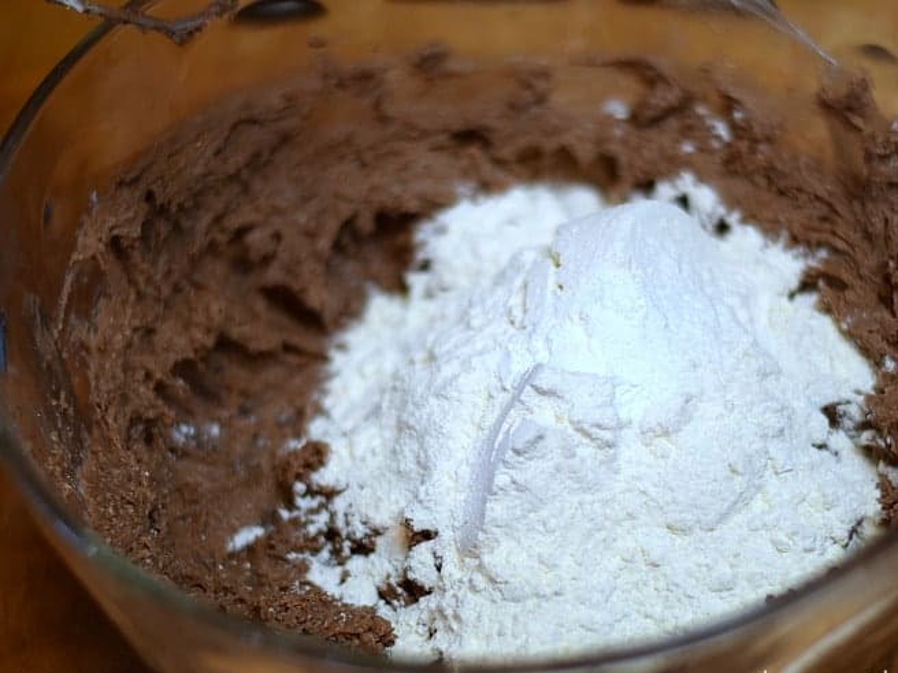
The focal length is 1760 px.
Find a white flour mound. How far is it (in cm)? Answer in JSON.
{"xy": [586, 430], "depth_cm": 35.0}
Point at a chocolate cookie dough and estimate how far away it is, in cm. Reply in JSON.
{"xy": [345, 226], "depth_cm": 41.3}
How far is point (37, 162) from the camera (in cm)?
35.4
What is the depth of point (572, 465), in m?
0.348
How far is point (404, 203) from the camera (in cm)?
41.3
